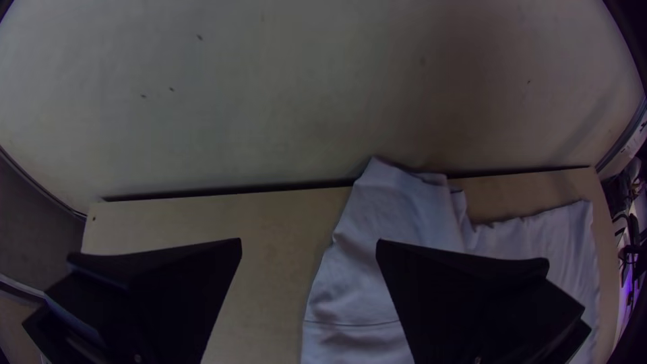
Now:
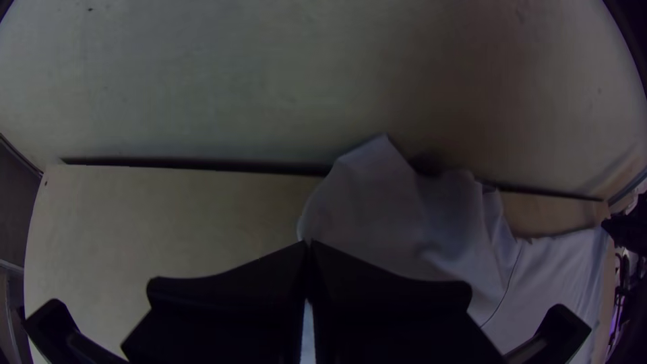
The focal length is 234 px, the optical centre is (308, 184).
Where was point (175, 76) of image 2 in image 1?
[212, 139]
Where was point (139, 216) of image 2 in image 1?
[189, 232]
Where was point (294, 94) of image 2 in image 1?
[287, 143]
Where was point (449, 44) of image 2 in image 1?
[371, 100]
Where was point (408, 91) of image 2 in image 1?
[354, 130]
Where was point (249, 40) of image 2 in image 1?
[256, 118]
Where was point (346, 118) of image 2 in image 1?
[320, 152]
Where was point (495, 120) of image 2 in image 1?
[426, 133]
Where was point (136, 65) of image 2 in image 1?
[184, 133]
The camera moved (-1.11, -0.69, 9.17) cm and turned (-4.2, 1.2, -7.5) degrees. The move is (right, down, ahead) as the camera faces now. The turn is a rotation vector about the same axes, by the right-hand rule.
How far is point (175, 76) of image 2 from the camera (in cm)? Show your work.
Same point in image 1: (212, 139)
Lens distortion: too large to triangulate
Depth by eye ≈ 10.8 cm
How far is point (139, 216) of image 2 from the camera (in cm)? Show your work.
Same point in image 1: (189, 232)
Lens distortion: too large to triangulate
Depth by eye ≈ 15.5 cm
